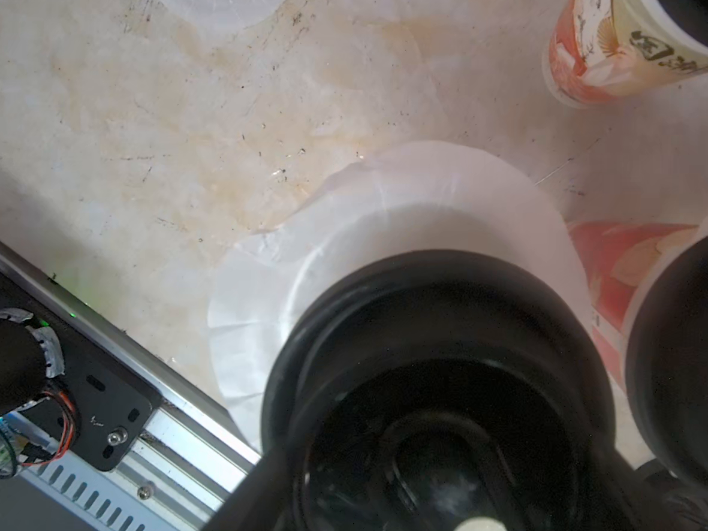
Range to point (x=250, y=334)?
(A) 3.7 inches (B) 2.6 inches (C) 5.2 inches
(C)
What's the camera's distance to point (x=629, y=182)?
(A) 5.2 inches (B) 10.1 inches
(B)
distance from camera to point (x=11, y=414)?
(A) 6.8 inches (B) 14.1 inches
(B)
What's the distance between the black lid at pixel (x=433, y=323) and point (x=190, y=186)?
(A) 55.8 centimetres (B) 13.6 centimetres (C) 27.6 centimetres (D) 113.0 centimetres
(C)
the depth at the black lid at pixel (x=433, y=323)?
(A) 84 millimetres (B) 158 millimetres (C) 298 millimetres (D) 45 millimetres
(A)
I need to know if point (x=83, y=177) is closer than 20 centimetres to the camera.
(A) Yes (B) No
(B)
